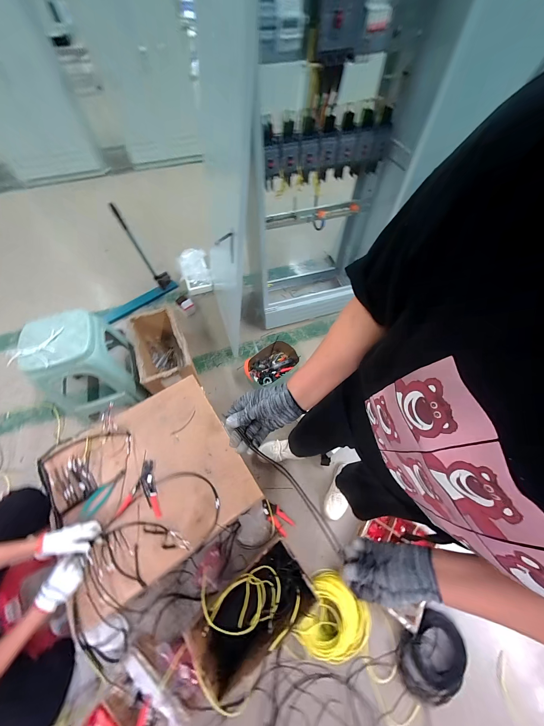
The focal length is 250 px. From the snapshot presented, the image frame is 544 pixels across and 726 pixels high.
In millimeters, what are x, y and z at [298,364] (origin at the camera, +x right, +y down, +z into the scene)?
(146, 7, 1362)

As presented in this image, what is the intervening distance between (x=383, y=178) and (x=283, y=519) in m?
1.697

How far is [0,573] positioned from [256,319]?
5.137 ft

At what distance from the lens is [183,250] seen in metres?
1.848

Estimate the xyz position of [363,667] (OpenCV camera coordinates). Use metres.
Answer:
(0.323, 1.069, 0.873)

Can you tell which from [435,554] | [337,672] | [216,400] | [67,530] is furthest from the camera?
[216,400]

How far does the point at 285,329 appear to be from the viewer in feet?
5.425

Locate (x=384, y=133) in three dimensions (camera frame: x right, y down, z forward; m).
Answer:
(0.486, -0.990, 1.070)

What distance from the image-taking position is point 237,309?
195.4 cm

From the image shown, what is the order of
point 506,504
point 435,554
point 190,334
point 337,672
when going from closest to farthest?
point 506,504 → point 435,554 → point 337,672 → point 190,334

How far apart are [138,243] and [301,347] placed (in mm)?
1266

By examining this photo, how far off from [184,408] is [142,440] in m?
0.195

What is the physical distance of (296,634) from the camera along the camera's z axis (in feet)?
2.872

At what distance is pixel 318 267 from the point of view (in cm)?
190.3

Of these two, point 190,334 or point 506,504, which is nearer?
point 506,504

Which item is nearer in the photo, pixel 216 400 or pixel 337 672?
pixel 337 672

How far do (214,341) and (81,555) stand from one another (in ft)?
4.214

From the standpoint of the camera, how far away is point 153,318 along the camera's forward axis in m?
1.437

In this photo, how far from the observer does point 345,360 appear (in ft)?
1.261

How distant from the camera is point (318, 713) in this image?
0.827m

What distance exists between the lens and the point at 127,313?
1671 mm

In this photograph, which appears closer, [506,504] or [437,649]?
[506,504]

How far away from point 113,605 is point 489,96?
214.6 cm
